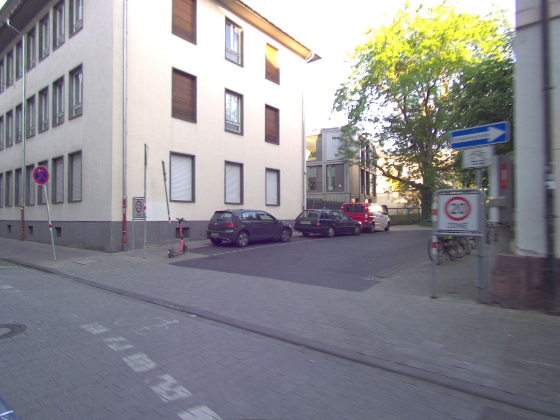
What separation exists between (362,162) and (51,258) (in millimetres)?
29329

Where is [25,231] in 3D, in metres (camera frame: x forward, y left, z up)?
(17.58, 13.49, -1.10)

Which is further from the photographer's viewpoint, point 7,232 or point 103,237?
point 7,232

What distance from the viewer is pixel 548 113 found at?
4917 millimetres

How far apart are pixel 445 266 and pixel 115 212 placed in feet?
34.7

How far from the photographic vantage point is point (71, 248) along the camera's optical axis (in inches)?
552

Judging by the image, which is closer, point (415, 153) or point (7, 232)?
point (7, 232)

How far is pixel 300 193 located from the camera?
72.6 ft

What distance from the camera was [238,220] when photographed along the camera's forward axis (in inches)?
527

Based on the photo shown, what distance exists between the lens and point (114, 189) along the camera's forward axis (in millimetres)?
12211

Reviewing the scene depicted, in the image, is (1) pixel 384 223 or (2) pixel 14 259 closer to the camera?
(2) pixel 14 259

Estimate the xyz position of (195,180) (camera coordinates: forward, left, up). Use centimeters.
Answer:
(1517, 375, 127)

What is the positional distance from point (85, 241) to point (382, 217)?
17729 mm

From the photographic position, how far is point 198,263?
10.1m

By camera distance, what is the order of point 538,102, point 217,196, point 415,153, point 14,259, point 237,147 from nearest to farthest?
point 538,102 → point 14,259 → point 217,196 → point 237,147 → point 415,153

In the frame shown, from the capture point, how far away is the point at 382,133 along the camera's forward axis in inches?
1245

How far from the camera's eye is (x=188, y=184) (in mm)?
15123

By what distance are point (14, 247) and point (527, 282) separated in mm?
18649

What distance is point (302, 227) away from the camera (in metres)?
17.9

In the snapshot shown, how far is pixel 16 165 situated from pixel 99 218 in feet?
34.2

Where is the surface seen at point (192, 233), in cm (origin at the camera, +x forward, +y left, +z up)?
(1507, 384, -102)

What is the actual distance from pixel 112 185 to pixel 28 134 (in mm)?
9722

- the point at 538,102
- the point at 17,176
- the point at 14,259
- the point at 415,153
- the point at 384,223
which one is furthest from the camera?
the point at 415,153
